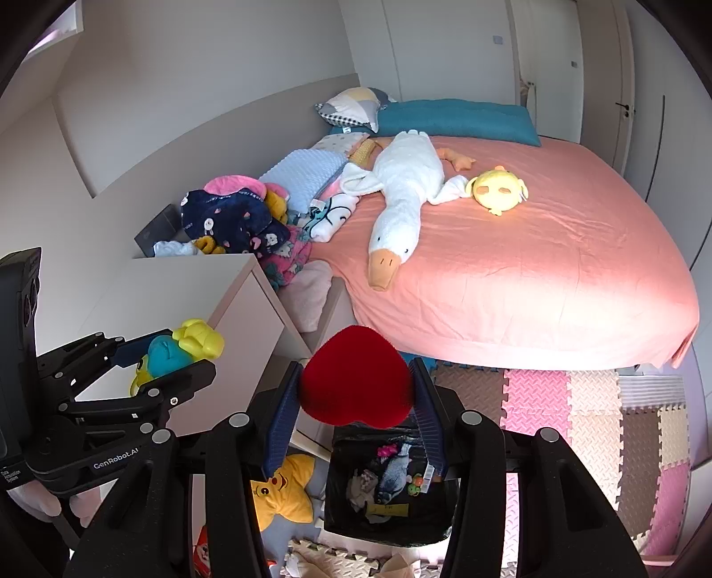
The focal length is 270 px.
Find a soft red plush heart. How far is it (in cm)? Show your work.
Position in the image: (357, 378)
Edges: (302, 373), (411, 379)
Span in pixels = √((411 − 302)² + (379 − 373)²) = 109 px
Actual span ≈ 4.5 cm
Distance = focal length × actual span / span in pixels = 270 × 4.5 / 109 = 11.1 cm
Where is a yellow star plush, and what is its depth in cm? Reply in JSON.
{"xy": [283, 494], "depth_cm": 70.1}
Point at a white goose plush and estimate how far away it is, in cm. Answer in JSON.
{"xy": [409, 175], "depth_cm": 85.4}
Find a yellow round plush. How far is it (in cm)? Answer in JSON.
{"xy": [498, 189], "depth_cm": 78.8}
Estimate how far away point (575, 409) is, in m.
0.719
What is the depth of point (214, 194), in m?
0.665
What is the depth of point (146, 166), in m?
0.553
